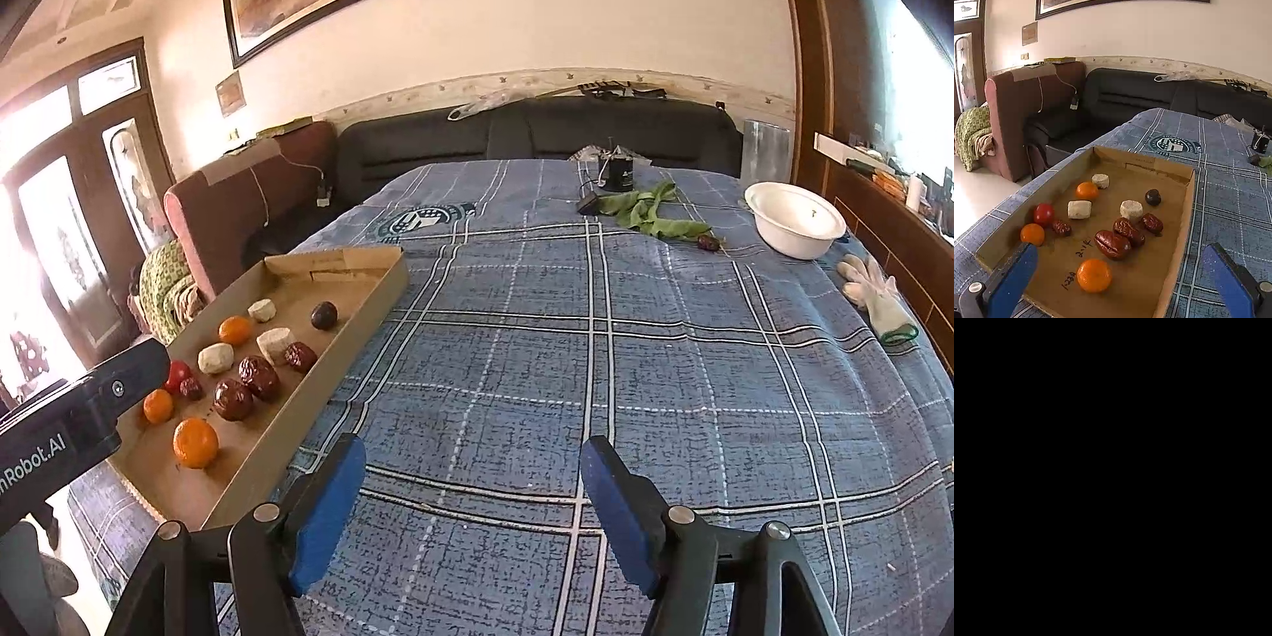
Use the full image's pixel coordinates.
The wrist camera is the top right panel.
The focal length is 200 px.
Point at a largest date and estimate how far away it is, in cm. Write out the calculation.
Position in the image: (1112, 244)
Endpoints: (1106, 256), (1117, 234)
Size in pixels = sqrt((1117 - 1106)^2 + (256 - 234)^2) = 25 px
Actual size: about 2.8 cm
Distance from the camera = focal length * actual size / size in pixels = 200 * 2.8 / 25 = 22.4 cm
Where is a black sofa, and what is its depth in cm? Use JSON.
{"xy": [1186, 96], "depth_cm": 127.7}
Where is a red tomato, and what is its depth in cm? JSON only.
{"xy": [1043, 213], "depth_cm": 25.3}
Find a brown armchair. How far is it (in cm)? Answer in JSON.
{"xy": [1024, 110], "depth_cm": 131.7}
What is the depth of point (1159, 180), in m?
0.365
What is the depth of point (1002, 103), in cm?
113.8
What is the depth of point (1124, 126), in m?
0.577
